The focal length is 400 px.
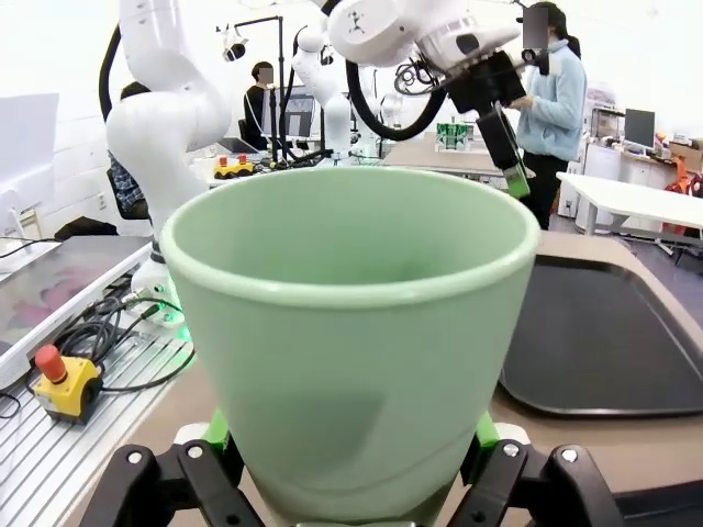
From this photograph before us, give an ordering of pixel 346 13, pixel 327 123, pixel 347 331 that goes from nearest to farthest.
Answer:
pixel 347 331
pixel 346 13
pixel 327 123

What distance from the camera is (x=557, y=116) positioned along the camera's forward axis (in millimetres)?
1539

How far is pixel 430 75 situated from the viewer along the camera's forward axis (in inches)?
18.23

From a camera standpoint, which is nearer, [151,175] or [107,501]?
[107,501]

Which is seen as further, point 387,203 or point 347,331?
point 387,203

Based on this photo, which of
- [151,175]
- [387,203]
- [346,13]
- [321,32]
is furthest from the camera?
[321,32]

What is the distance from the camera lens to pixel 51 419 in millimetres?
423

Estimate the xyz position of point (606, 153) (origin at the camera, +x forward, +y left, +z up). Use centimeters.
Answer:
(313.3, -243.2, 114.8)

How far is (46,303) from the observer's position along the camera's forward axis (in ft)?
1.99

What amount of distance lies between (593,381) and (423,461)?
0.32 meters

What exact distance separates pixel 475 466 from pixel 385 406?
0.182 ft

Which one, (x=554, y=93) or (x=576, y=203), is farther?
(x=576, y=203)

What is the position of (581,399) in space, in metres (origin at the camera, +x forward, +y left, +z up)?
(0.292, -0.198, -0.109)

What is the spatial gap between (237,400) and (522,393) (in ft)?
0.98

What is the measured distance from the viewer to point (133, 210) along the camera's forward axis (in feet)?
7.02

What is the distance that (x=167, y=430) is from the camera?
0.896ft

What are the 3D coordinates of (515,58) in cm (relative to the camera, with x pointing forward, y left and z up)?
(38.8, -18.9, 25.0)

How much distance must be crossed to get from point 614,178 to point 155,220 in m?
3.96

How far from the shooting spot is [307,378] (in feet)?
0.20

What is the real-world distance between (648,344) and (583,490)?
1.316 ft

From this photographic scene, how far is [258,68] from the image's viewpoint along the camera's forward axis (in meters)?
3.51

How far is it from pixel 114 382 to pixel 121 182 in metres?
2.03

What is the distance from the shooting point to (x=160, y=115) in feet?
1.65
